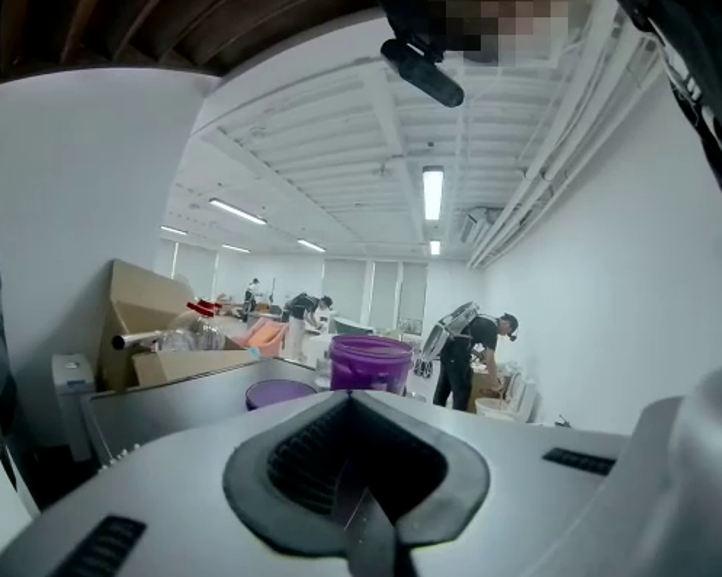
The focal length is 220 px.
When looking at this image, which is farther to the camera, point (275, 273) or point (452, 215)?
point (275, 273)

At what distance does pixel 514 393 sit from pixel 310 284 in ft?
13.369

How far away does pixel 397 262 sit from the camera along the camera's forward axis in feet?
15.741

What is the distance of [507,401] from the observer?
213.4 centimetres

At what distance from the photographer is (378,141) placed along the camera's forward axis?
1.884 metres

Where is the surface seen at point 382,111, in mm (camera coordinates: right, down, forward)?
(168, -1234, 1279)

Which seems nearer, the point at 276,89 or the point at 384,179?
the point at 276,89

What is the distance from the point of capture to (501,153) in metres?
1.735

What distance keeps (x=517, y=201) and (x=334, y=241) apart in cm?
337.0

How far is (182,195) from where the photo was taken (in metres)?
2.968

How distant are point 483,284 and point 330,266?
3351 millimetres

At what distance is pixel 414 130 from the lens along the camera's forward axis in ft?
5.483

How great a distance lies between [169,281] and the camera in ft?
3.475

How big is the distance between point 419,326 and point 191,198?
5106 millimetres

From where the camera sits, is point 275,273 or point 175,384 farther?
point 275,273

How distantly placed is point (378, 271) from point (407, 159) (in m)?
3.116

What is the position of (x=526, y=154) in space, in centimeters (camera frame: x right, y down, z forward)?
(149.4, -117.6, 153.0)

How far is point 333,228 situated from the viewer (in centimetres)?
423.8

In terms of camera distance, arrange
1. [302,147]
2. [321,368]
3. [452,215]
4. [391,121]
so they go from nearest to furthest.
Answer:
[321,368]
[391,121]
[302,147]
[452,215]

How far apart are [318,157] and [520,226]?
2.867 m

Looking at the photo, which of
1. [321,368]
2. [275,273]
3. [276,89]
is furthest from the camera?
[275,273]

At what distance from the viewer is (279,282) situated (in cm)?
477.7

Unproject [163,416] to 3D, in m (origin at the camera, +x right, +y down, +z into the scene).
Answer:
(-0.340, 0.228, 0.267)
